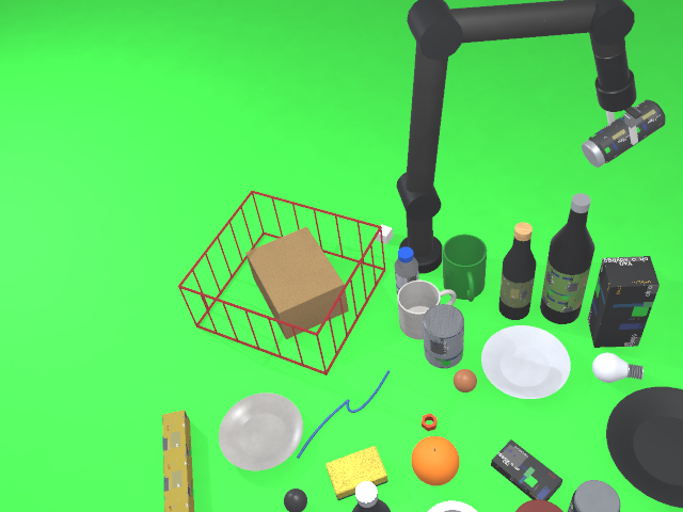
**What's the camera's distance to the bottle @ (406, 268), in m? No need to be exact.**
1.4 m, roughly.

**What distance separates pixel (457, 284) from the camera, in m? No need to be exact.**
It's roughly 1.4 m from the lens.

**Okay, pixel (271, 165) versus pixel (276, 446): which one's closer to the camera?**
Pixel (276, 446) is closest.

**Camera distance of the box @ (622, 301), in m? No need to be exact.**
Close to 1.3 m.

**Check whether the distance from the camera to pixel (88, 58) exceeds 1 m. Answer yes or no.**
yes

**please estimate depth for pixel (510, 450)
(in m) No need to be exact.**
That's 1.2 m.

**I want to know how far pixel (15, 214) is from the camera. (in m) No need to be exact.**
Pixel (15, 214) sits about 1.8 m away.

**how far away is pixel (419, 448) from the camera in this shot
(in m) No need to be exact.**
Its depth is about 1.2 m.

